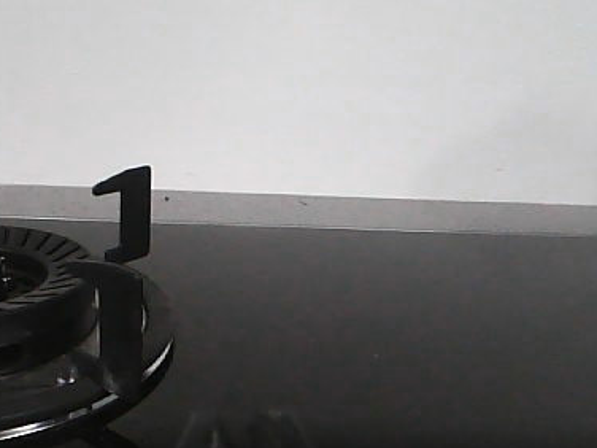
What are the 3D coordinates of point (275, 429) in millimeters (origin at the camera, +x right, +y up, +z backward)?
(-3, -27, -101)

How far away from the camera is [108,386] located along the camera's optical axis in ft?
0.929

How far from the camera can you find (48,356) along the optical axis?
301mm

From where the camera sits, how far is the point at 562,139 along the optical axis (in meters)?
0.625

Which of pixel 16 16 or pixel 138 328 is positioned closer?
pixel 138 328

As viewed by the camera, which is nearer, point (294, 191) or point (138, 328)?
point (138, 328)

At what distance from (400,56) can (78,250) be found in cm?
32.2

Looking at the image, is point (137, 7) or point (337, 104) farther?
point (337, 104)

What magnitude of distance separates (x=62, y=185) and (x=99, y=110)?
64 millimetres

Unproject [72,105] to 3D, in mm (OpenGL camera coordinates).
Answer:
(-165, 86, -565)

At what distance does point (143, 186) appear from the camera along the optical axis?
1.303 feet

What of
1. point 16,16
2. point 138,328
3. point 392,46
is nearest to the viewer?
point 138,328

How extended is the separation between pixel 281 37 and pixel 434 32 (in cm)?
11.2

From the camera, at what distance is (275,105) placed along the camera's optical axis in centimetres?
58.6

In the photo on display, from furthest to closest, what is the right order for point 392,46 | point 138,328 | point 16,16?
point 392,46
point 16,16
point 138,328

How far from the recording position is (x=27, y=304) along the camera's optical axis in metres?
0.294

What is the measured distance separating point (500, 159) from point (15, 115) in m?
0.370

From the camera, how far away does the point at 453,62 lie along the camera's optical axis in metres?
0.595

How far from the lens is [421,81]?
0.596 meters

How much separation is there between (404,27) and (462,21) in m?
0.043

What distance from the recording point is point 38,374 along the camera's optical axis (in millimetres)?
293

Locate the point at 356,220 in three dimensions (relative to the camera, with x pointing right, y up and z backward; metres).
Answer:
(0.041, 0.003, -0.557)

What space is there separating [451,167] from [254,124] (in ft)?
0.519
